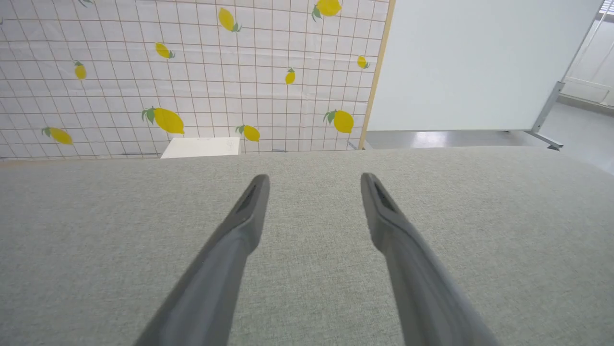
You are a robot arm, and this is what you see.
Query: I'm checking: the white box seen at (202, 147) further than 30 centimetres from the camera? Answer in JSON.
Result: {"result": true}
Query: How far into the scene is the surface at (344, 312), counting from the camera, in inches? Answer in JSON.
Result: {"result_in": 6.0}
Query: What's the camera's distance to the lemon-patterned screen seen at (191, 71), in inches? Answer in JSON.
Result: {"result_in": 26.6}
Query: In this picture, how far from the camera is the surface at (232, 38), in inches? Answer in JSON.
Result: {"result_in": 25.6}
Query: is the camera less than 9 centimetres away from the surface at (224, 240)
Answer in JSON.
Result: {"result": true}
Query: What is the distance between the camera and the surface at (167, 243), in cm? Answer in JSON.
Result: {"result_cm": 18.6}
